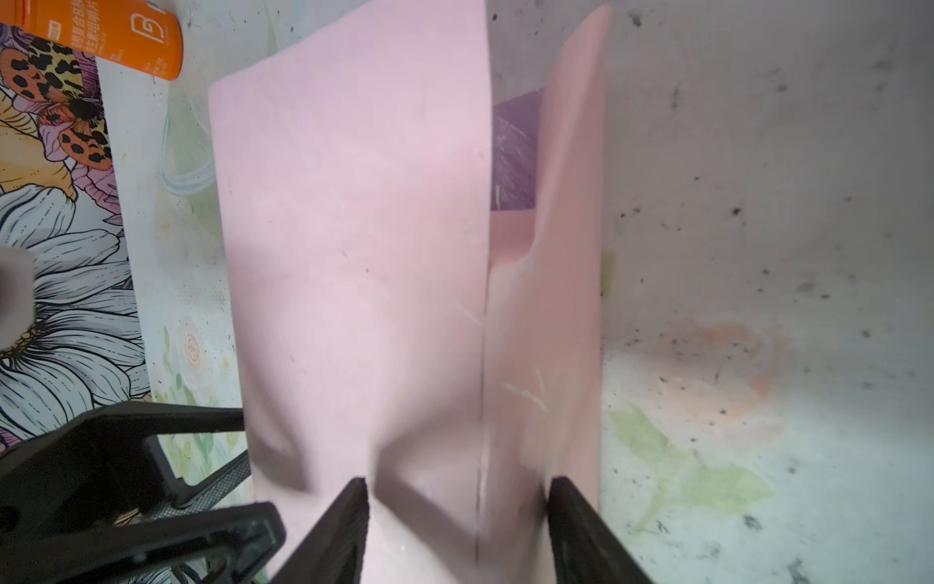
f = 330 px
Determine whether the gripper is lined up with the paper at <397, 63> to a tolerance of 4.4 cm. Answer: No.
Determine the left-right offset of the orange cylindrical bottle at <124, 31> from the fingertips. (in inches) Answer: Close to 10.4 in to the left.
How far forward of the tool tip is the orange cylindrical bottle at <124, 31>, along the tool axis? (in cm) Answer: Roughly 27.1 cm.
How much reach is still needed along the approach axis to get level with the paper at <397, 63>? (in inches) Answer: Approx. 1.0 in.
